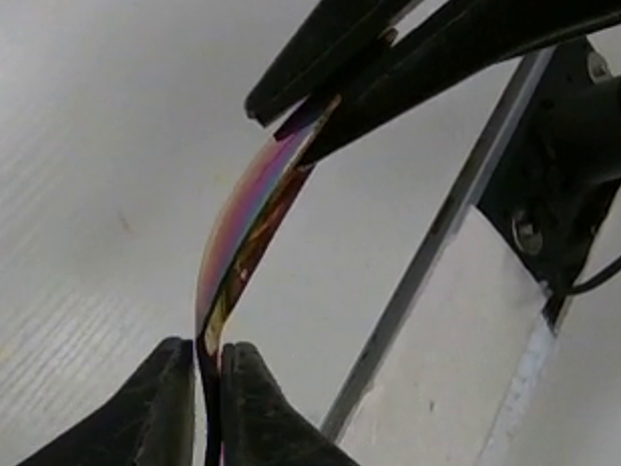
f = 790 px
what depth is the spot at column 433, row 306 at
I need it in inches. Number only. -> 17.4
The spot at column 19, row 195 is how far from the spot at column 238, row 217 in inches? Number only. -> 8.2
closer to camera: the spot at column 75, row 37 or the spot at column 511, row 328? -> spot at column 75, row 37
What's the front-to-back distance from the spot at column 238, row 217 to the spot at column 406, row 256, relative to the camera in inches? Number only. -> 12.5
